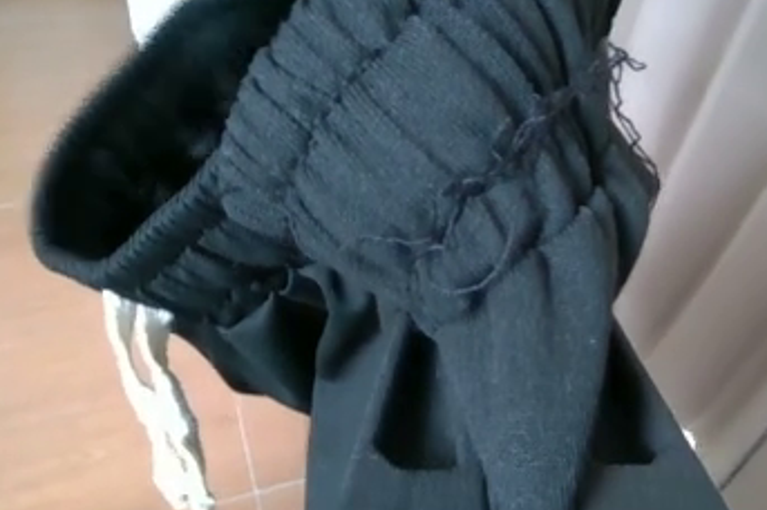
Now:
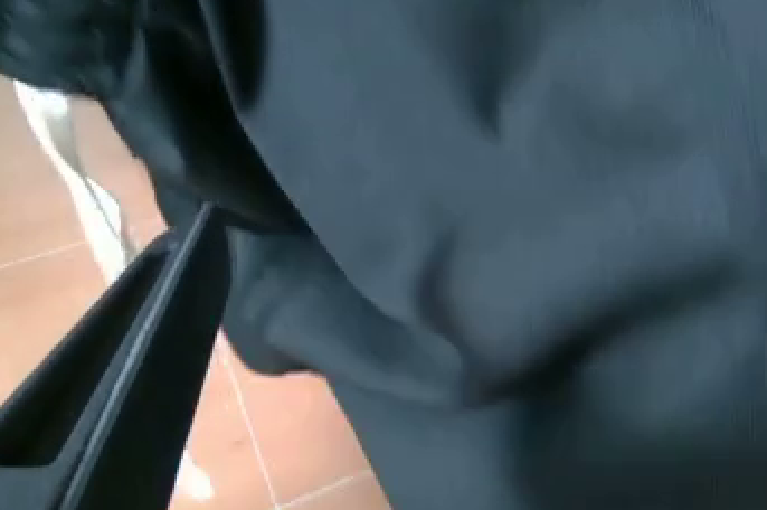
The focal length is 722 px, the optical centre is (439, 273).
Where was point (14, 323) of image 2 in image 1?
[12, 266]
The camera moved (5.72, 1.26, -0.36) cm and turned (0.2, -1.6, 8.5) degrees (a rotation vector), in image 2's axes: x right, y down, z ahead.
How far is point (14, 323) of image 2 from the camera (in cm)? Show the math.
In image 1: (12, 266)
Lens distortion: small
Corrected for the turn = (12, 266) rotated by (-0.2, 1.6, -8.5) degrees = (42, 329)
Disparity in x = 42 - 14 = 28 px
Pixels from centre = 42 - 439 = -397 px
Depth = (focal length * move right - pixels from centre * move ahead) / disparity = (722 * 5.72 - (-397) * (-0.36)) / 28 = (4129.84 - 142.92) / 28 = 3986.92 / 28 = 142.4 cm
